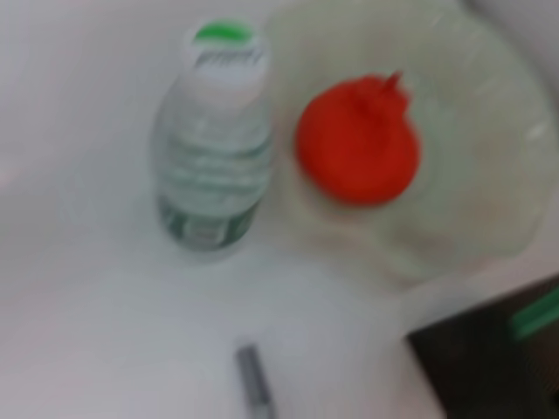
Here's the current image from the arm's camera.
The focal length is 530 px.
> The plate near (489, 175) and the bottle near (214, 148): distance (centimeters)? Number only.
23.6
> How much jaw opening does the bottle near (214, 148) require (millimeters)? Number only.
55
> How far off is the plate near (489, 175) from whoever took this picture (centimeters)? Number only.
38.0
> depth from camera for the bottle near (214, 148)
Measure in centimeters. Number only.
22.2
